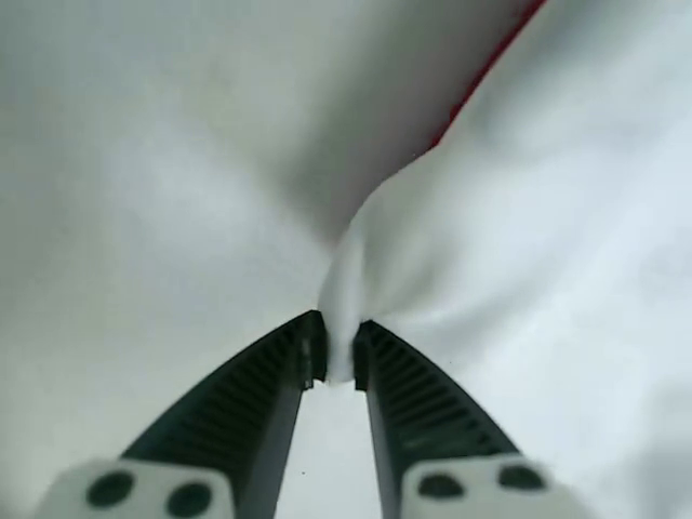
Prompt: I'd like the distance from the camera to the white shirt seen at <519, 216>.
[A] 25.5 cm
[B] 13.6 cm
Response: B

Prompt: Which sits in front relative to the camera, point <534, 357> or the red shirt seen at <481, 76>?
[A] point <534, 357>
[B] the red shirt seen at <481, 76>
Response: B

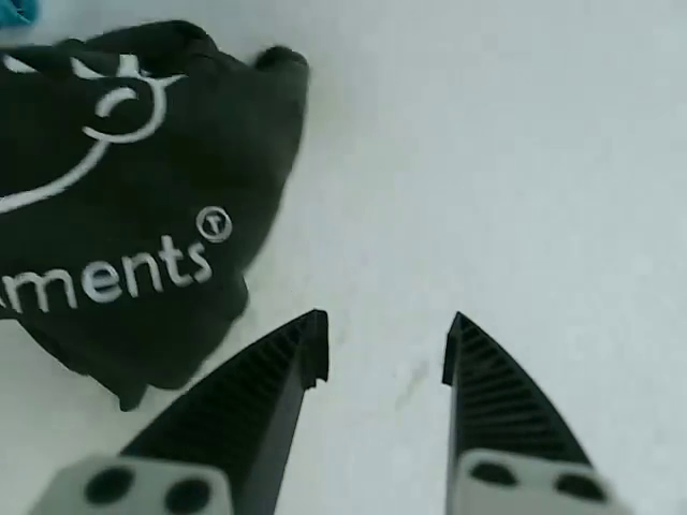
Prompt: I'd like the distance from the camera to point <441, 269>.
[A] 22.4 cm
[B] 43.4 cm
Response: A

Prompt: Which sits in front relative to the camera, point <449, 300> or point <187, 484>?
[A] point <449, 300>
[B] point <187, 484>
Response: B

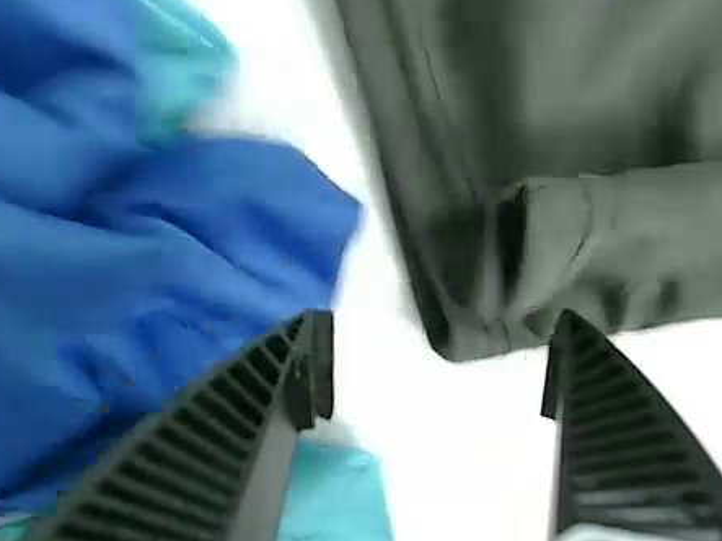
Prompt: I'd like the distance from the camera to the crumpled blue shirt seen at <30, 150>.
[A] 14.2 cm
[B] 33.8 cm
[C] 9.2 cm
[D] 21.9 cm
Response: A

Prompt: Which sits in front relative to the camera, point <114, 51> or point <142, 442>?
[A] point <114, 51>
[B] point <142, 442>
Response: B

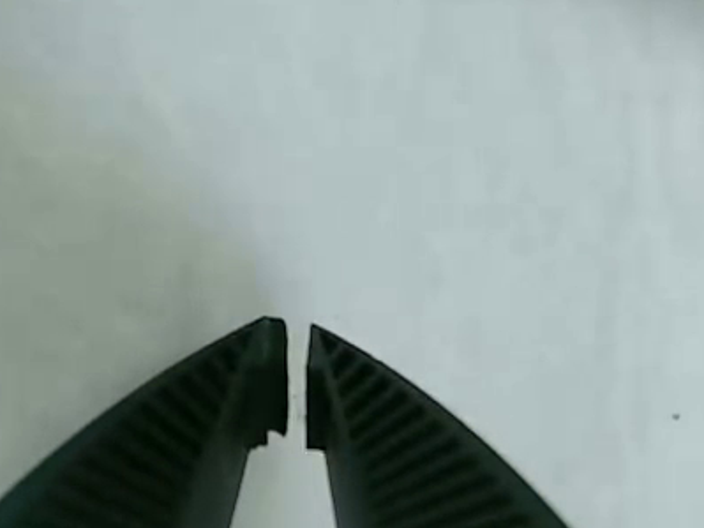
Prompt: I'd like the distance from the camera to point <350, 382>.
[A] 6.2 cm
[B] 11.6 cm
Response: B

Prompt: Which sits in front relative to the camera, point <246, 512> or point <413, 512>?
[A] point <413, 512>
[B] point <246, 512>
Response: A

